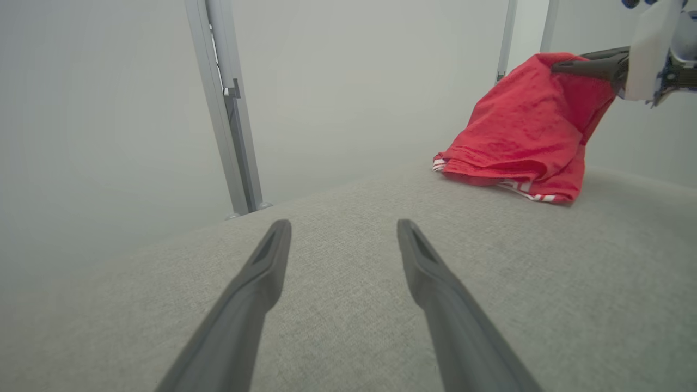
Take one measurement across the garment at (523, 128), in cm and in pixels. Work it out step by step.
Actual size ~ 15.8 cm
Edge pixels: (503, 184), (552, 53)
Size in the image = sqrt((552 - 503)**2 + (184 - 53)**2) = 140 px
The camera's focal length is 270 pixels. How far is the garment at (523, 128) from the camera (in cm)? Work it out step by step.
Distance from the camera = focal length * actual size / size in the image = 270 * 15.8 / 140 = 30.5 cm
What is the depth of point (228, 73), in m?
0.475
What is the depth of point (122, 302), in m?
0.169
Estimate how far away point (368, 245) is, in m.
0.217
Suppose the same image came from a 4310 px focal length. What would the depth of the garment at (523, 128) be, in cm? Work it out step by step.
Distance from the camera = focal length * actual size / size in the image = 4310 * 15.8 / 140 = 486.4 cm
